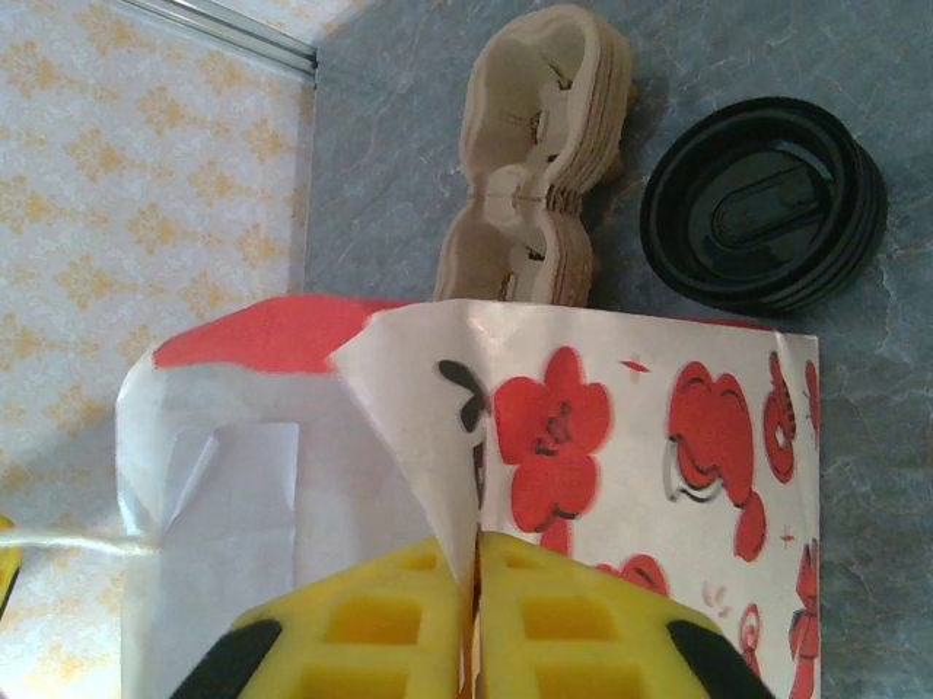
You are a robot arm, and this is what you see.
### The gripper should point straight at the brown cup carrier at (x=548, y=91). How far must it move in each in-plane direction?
right: 4.9 centimeters; up: 6.0 centimeters

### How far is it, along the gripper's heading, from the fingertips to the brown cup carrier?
33.3 centimeters

